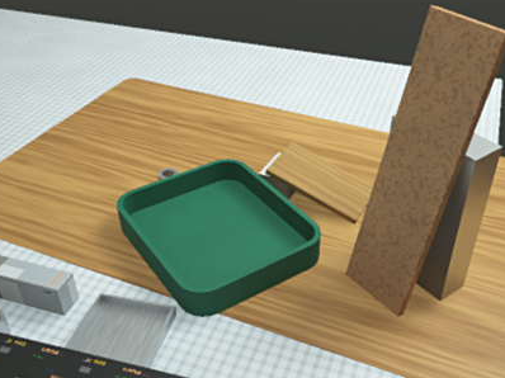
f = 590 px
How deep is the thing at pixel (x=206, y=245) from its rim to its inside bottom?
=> Approximately 0.9 inches.
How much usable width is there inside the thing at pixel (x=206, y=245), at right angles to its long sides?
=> Approximately 5.0 inches.
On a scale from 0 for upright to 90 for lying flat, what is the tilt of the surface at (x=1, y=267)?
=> Approximately 90°.
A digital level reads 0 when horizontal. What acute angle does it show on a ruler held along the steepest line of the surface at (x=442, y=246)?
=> Approximately 90°.
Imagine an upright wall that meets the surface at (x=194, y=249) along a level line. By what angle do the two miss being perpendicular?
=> Approximately 0°.
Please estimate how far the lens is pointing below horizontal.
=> Approximately 35°.
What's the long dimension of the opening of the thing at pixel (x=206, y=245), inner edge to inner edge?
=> Approximately 5.9 inches.
